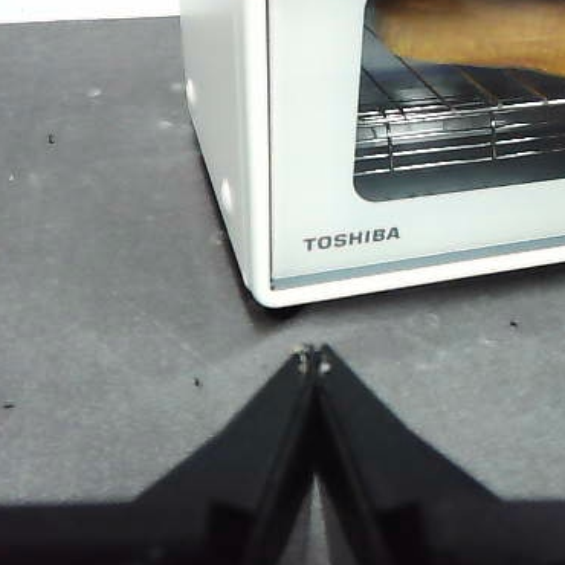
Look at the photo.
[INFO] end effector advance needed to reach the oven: 15 cm
